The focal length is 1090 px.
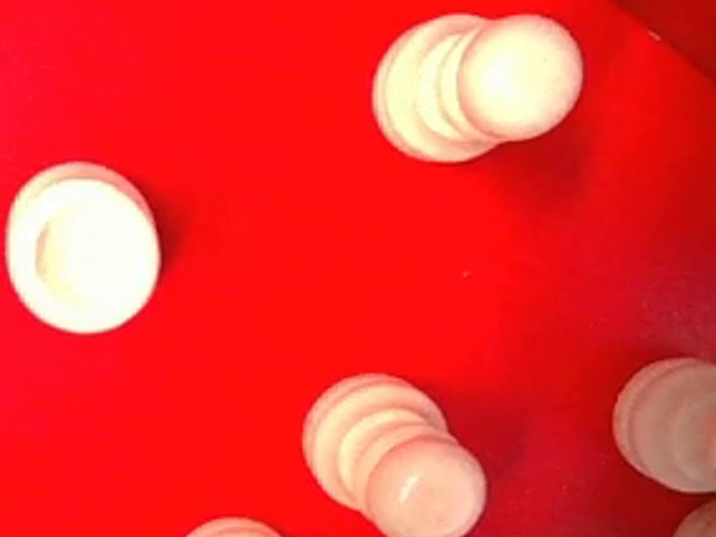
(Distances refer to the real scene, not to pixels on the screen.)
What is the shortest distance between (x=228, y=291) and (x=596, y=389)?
46mm

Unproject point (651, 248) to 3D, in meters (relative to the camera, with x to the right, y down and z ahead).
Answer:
(0.034, -0.002, 0.136)

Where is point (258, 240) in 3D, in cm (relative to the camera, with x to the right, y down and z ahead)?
(-1.2, -0.3, 12.4)

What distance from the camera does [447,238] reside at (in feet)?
0.426

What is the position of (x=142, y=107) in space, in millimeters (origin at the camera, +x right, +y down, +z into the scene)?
(-24, -18, 120)

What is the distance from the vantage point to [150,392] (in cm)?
12.3

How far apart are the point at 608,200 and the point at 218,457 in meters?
0.055

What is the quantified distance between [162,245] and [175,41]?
23mm

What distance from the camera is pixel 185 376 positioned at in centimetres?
12.4

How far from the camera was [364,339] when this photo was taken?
0.421 ft

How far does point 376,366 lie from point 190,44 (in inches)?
1.68

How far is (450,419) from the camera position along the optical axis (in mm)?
132

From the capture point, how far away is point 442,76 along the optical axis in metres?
0.112

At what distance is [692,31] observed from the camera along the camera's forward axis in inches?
5.07

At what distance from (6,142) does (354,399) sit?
0.159 feet

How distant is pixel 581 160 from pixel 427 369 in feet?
0.098

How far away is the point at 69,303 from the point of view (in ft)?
0.302

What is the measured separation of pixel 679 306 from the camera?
0.450 feet
